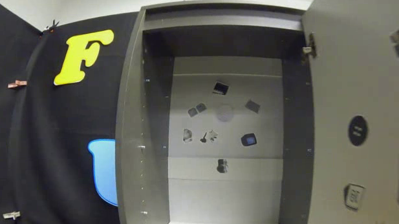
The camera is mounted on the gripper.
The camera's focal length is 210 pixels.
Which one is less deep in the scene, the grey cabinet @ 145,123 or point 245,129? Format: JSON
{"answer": "grey cabinet @ 145,123"}
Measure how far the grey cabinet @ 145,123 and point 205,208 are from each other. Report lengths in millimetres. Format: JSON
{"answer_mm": 345}
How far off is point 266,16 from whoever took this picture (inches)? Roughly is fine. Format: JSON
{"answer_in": 17}
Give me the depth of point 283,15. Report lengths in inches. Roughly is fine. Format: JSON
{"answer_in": 17}
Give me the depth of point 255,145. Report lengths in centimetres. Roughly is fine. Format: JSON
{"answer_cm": 60}
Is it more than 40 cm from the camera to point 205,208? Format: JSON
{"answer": true}
